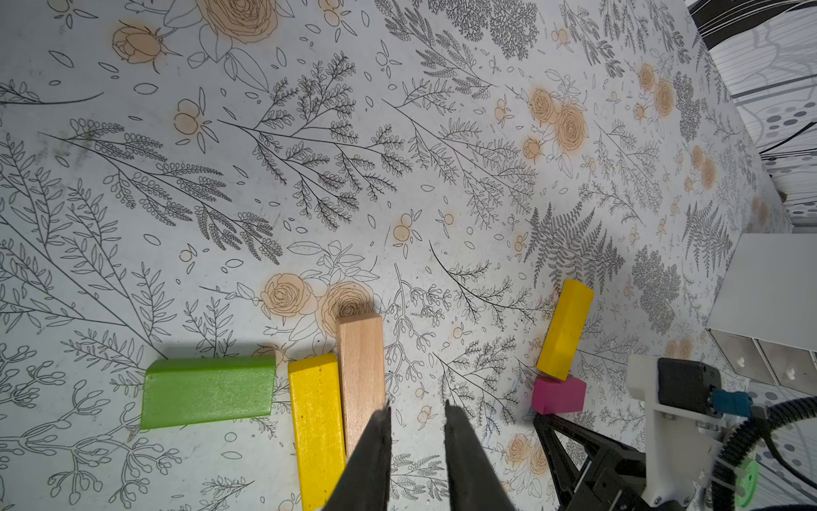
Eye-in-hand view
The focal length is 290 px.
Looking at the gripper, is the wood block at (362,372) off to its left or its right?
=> Left
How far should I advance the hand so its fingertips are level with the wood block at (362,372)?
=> ~0.080 metres
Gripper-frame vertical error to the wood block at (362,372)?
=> 0.067 metres down
